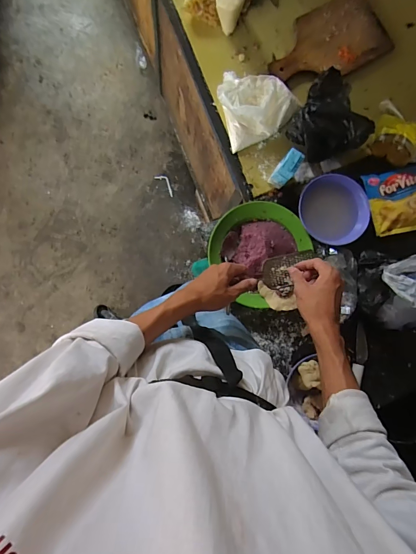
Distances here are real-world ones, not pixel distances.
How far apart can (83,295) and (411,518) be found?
131.3 centimetres

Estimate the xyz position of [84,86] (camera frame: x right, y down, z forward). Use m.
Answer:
(-0.531, -0.824, 1.455)

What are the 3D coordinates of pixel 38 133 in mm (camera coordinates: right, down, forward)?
(-701, -592, 1392)

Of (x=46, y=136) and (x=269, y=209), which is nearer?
(x=269, y=209)

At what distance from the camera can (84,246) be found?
4.597 feet

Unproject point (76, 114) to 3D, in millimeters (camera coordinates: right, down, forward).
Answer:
(-556, -689, 1431)

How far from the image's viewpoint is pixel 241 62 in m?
0.77

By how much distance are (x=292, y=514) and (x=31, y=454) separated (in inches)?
8.37

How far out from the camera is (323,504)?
10.11 inches

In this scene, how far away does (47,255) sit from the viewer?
54.83 inches

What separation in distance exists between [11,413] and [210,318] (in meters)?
0.46

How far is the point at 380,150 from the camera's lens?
0.74 m

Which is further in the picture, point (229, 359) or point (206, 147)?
point (206, 147)

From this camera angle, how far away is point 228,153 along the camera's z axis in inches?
30.29

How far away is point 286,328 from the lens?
72.0 centimetres

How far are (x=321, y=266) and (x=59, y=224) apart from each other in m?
1.18

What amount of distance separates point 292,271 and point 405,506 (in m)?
0.36

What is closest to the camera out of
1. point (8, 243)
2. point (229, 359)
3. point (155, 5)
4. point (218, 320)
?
point (229, 359)

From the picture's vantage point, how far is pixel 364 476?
0.38 meters

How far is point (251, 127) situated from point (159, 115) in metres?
0.90

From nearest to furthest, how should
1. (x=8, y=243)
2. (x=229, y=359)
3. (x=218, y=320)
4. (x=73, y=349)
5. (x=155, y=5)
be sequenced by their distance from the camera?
(x=73, y=349) < (x=229, y=359) < (x=218, y=320) < (x=155, y=5) < (x=8, y=243)

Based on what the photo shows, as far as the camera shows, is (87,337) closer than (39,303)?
Yes

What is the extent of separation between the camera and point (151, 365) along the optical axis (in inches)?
17.03
